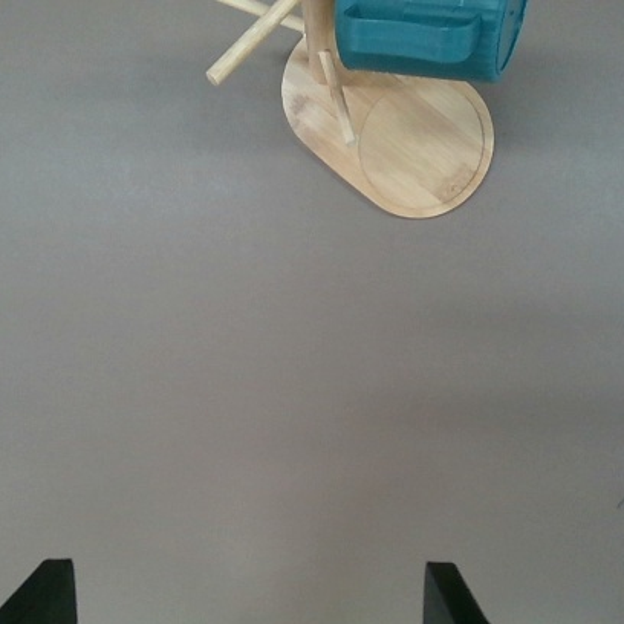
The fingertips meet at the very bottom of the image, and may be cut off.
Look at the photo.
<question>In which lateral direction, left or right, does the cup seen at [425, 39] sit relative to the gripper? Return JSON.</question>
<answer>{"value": "right"}</answer>
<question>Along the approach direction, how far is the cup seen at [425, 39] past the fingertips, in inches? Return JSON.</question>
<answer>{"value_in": 6.9}</answer>
